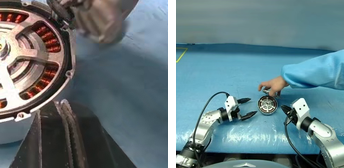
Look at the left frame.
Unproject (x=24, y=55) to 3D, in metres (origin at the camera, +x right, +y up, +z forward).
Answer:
(-0.034, 0.016, 0.158)

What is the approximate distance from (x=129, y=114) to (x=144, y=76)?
3.2 centimetres

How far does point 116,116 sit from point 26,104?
0.061 meters

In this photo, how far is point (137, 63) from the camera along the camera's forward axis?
203 millimetres

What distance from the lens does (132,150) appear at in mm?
166

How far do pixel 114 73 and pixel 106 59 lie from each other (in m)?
0.013

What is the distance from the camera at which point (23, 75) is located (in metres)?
0.154

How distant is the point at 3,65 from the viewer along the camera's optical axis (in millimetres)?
151

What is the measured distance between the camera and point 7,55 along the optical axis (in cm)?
15.5

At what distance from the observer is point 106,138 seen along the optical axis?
77mm

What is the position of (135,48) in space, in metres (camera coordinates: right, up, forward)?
(0.036, 0.026, 0.211)

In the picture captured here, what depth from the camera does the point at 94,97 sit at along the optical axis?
0.603 feet

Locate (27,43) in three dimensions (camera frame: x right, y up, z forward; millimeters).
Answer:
(-34, 24, 166)

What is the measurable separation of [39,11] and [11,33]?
27mm

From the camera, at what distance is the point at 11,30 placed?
0.551 ft

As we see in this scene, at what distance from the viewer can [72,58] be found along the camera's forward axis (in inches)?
6.28

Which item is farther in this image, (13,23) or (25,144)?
(13,23)
